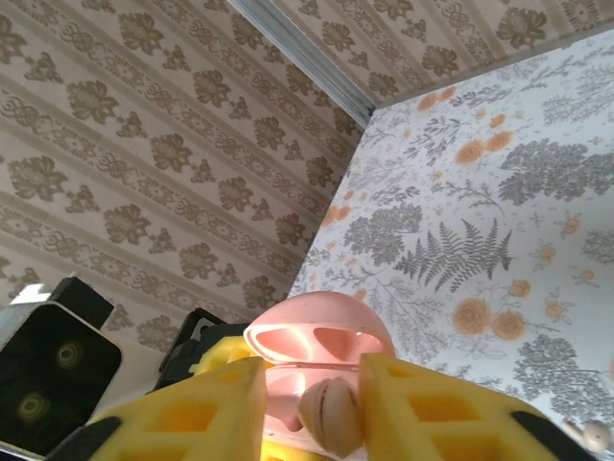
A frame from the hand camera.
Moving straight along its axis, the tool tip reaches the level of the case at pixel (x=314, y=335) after 1.2 cm.
